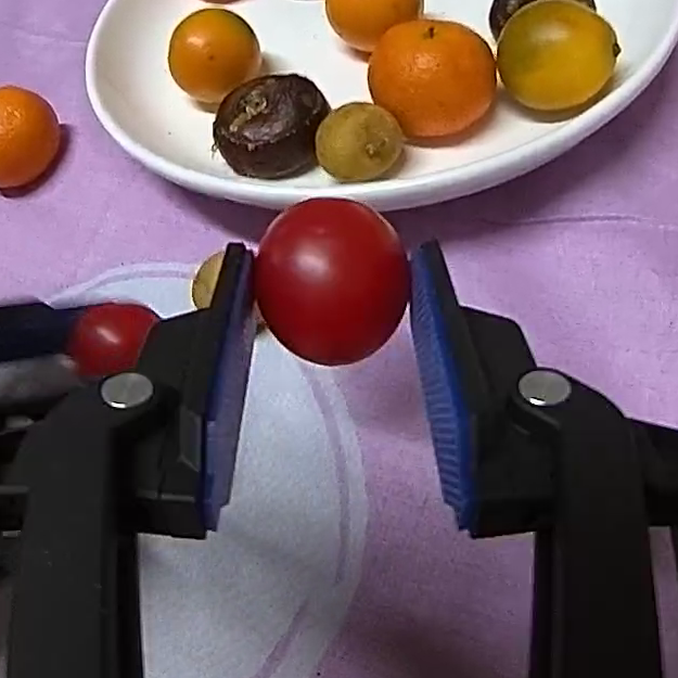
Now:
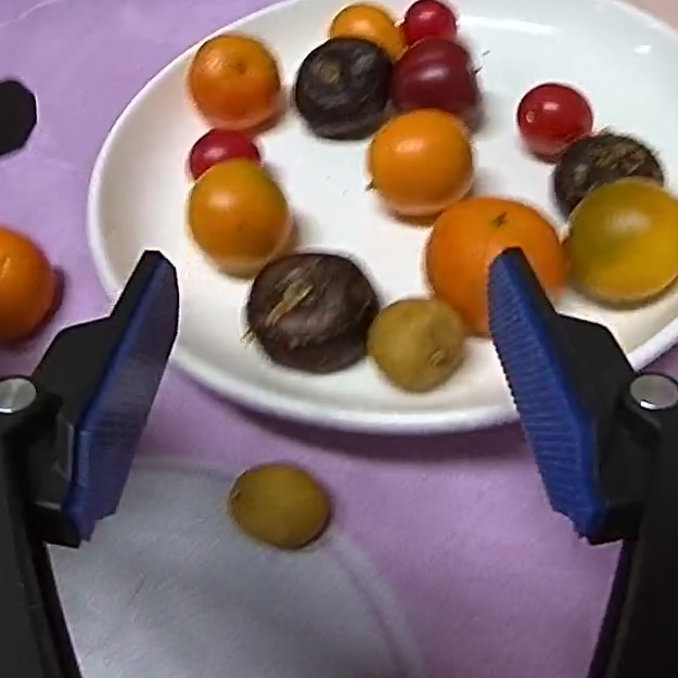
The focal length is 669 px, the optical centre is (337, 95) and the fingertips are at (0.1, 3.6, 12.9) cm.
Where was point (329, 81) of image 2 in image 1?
out of view
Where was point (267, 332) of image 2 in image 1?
[229, 138]
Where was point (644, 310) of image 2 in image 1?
[568, 119]
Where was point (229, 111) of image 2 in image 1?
out of view
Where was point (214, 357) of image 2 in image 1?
[185, 162]
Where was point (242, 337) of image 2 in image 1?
[210, 149]
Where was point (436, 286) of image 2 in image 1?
[375, 94]
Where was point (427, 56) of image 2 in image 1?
out of view
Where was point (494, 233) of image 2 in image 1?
[423, 44]
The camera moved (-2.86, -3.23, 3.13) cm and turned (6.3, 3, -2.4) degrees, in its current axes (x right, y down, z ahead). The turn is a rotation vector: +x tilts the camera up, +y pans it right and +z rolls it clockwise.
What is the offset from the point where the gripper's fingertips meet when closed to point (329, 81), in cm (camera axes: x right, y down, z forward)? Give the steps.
In image 1: out of view, so can't triangulate
Estimated depth ~ 28.5 cm
Right of the camera = (x - centre x) * depth / focal length = (329 - 337) * 28.5 / 669 = -0.3 cm
Down from the camera = (y - centre y) * depth / focal length = (81 - 95) * 28.5 / 669 = -0.6 cm
From the fingertips = (right, down, depth) - fingertips = (-0.3, -0.6, 28.5) - (0.1, 3.6, 12.9) = (-0.4, -4.2, 15.6) cm
Would closing now pinch that exact spot? no
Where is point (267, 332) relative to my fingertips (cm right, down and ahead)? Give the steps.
In image 1: (229, 138)
Lens distortion: too large to triangulate
Estimated depth ~ 18.9 cm
Right of the camera ~ -2.1 cm
Down from the camera ~ 7.0 cm
From the fingertips = (right, down, depth) - fingertips = (-2.1, 7.0, 18.9) - (0.1, 3.6, 12.9) = (-2.2, 3.4, 6.0) cm
Would closing now pinch that exact spot? no
